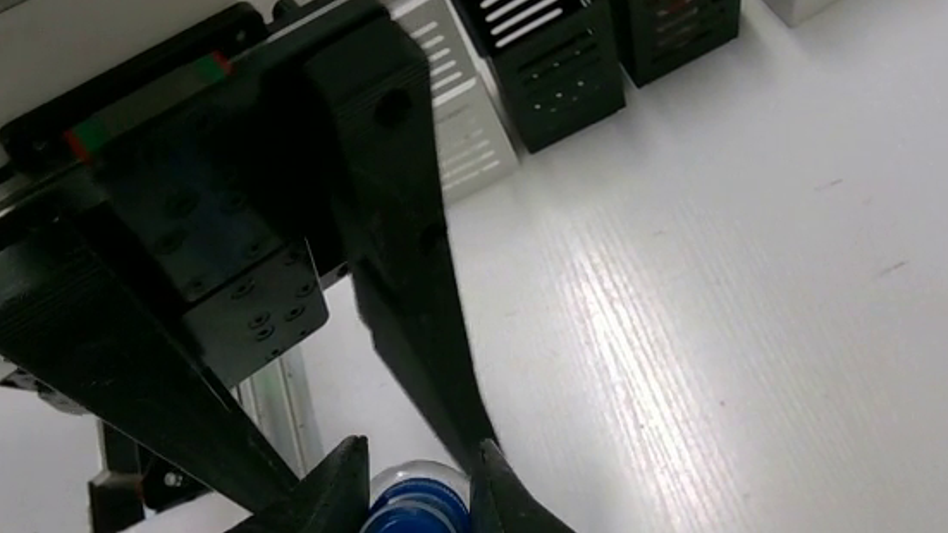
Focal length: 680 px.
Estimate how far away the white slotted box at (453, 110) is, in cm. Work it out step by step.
Actual size ≈ 12.8 cm
Opposite edges: (410, 2), (484, 186)
Size in the image = √((484 - 410)² + (186 - 2)²) = 198 px
Distance from the camera = focal length · actual size / size in the image = 680 · 12.8 / 198 = 44.0 cm
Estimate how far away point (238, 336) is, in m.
0.172
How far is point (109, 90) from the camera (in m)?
0.115
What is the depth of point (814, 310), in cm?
39.6
